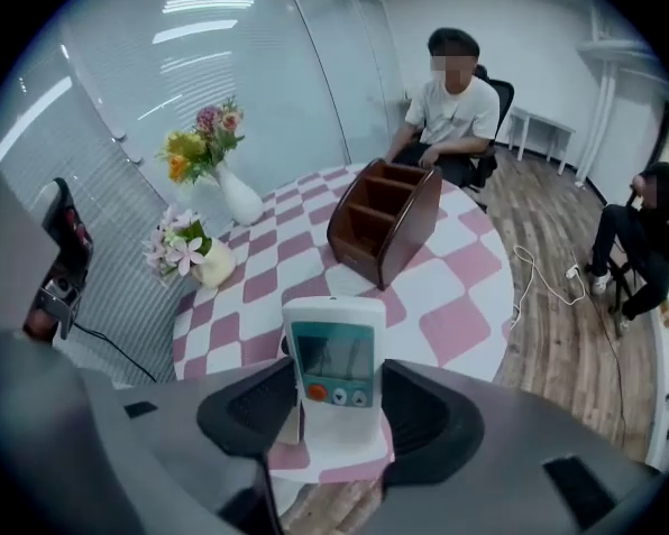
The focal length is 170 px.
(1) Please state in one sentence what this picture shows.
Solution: The picture shows a gripper holding a white handheld device with a small screen in front of a round checked table, with people seated in the room beyond.
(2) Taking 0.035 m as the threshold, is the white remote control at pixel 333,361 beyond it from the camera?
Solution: Yep.
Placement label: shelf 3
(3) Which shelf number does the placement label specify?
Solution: The placement label specifies shelf 3.
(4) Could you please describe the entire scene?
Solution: The scene is an indoor room with a wood-patterned floor and glass partitions, viewed from above a gripper that holds a white device with a screen and buttons. A round table with a pink and white checked surface bears a brown compartmented organizer and two vases of flowers. One person in a white shirt sits behind the table, and another person in dark clothing is partly visible at the right.
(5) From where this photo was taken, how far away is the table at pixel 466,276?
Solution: 0.211 m from the camera.
